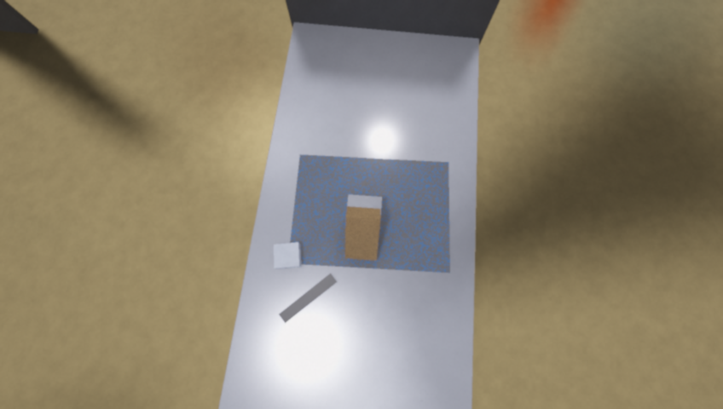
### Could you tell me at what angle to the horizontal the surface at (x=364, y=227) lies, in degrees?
Approx. 52°

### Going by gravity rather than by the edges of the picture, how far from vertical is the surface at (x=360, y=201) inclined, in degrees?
Approx. 90°

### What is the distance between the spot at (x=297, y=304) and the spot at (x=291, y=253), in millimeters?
Approx. 137 mm

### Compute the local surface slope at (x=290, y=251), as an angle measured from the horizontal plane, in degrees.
Approx. 0°

